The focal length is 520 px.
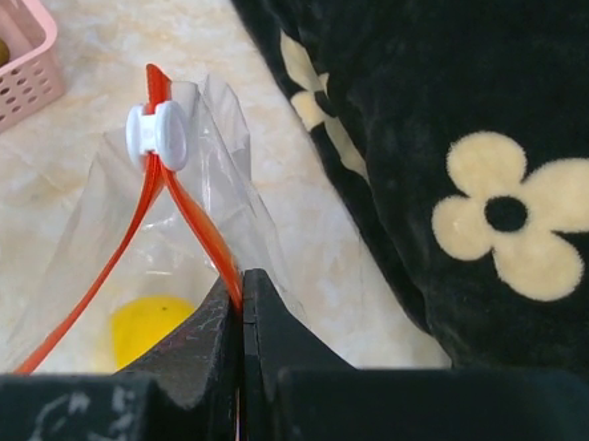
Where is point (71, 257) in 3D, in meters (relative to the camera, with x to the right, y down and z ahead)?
(-0.180, 0.030, 0.408)

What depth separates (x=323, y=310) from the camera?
0.438 metres

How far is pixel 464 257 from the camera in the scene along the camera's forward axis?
0.335 meters

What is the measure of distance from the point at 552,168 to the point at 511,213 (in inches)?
1.31

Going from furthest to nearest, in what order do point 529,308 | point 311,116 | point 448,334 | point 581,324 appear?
1. point 311,116
2. point 448,334
3. point 529,308
4. point 581,324

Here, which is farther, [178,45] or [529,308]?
[178,45]

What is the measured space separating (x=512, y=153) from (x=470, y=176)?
0.029 meters

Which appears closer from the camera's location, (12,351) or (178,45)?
(12,351)

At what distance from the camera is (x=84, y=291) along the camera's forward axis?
1.328 feet

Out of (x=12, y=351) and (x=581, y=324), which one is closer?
(x=581, y=324)

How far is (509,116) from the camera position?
0.302 m

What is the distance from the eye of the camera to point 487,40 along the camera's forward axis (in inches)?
12.09

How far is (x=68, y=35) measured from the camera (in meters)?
0.462

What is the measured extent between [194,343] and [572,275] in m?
0.255

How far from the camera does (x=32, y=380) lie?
3.3 centimetres

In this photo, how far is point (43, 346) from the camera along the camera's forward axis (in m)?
0.382

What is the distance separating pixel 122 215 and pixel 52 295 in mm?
83

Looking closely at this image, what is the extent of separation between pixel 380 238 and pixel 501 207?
0.491 ft

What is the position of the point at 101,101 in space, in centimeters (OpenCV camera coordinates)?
(-17.2, -10.6, 45.0)

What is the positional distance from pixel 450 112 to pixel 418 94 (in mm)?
28

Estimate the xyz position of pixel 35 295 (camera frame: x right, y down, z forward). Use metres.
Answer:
(-0.204, 0.059, 0.397)

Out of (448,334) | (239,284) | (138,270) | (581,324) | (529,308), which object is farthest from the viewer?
(138,270)

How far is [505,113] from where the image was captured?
0.303m
